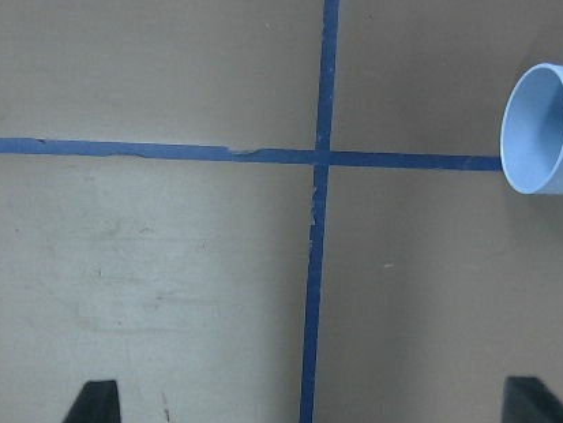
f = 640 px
please estimate depth for point <67, 139>
[A] 0.43 m
[B] 0.11 m
[C] 0.22 m
[D] 0.84 m
-> [A] 0.43 m
Checking: how far is point <247, 390> from my camera right now?
[A] 0.46 m
[B] 0.15 m
[C] 0.32 m
[D] 0.22 m
-> [A] 0.46 m
Estimate depth: point <72, 298>.
[A] 0.45 m
[B] 0.96 m
-> [A] 0.45 m
How far into the scene is point <30, 184>, counting from the camera?
[A] 0.43 m
[B] 0.94 m
-> [A] 0.43 m
For the log: distance between point <72, 298> and point <458, 231>?
[A] 0.50 m
[B] 0.28 m
[C] 0.90 m
-> [B] 0.28 m
